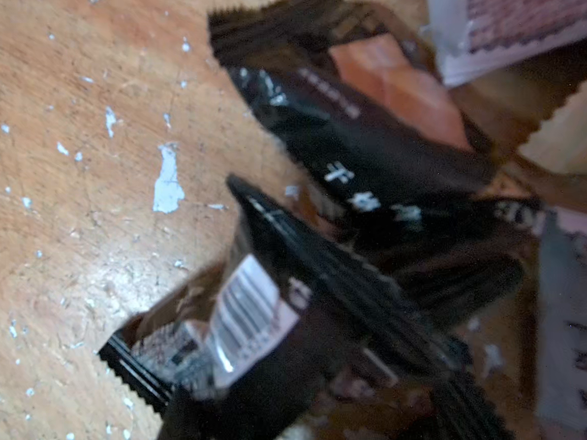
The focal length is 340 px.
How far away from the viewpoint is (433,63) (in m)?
0.09

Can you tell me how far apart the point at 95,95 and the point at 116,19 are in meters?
0.02

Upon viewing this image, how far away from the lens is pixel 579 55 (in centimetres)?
9.9

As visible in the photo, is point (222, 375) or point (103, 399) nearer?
point (222, 375)

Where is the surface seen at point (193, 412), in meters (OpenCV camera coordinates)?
(-0.024, 0.042, 0.078)

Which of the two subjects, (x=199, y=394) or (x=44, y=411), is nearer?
(x=199, y=394)

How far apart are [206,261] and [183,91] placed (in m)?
0.05

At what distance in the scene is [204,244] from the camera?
0.324 ft

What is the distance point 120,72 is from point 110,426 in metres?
0.11

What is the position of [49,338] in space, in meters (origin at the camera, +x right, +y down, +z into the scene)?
(-0.081, 0.037, 0.099)

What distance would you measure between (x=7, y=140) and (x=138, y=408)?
0.300 feet

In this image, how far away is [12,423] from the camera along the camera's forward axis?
102 mm

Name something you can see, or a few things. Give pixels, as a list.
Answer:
- black packet [253, 325]

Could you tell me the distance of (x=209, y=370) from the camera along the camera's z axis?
72mm

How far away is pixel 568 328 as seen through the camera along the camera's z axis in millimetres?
96

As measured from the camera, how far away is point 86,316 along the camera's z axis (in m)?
0.10

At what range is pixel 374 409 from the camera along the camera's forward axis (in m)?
0.11
